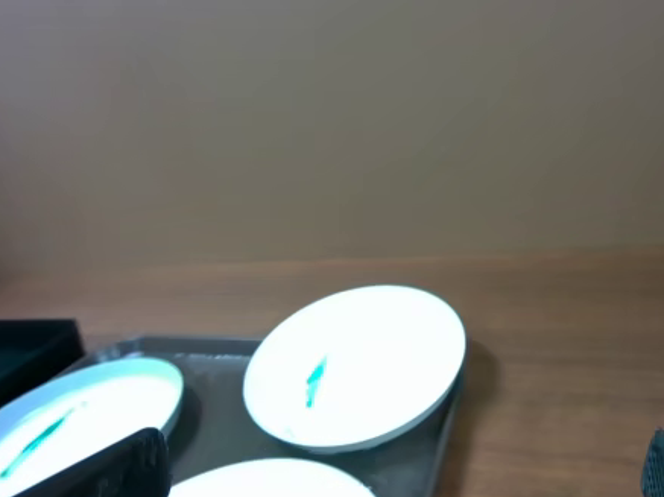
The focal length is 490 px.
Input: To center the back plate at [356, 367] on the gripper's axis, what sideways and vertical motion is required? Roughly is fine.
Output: You'd move 5 cm to the left and 18 cm down.
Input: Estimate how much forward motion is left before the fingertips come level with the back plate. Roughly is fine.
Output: The back plate: 28 cm.
